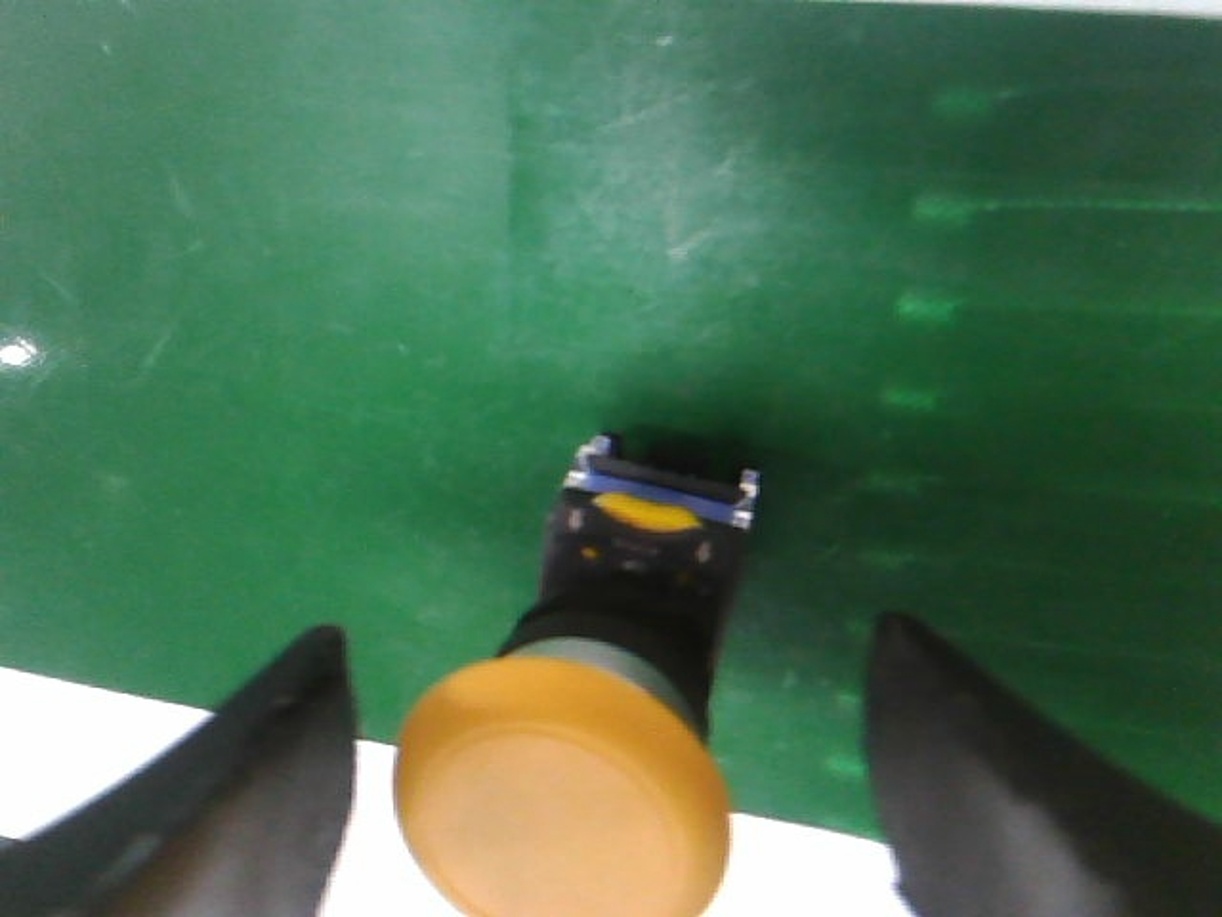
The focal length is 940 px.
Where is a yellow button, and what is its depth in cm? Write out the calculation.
Position in the image: (558, 793)
Edge pixels: (396, 787), (724, 787)
Size in the image = 724 - 396 = 328 px
Real size ≈ 3.8 cm
Distance from the camera = focal length * real size / size in the image = 940 * 3.8 / 328 = 10.9 cm
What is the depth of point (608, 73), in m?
0.14
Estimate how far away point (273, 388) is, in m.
0.17
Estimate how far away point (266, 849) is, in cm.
7.6
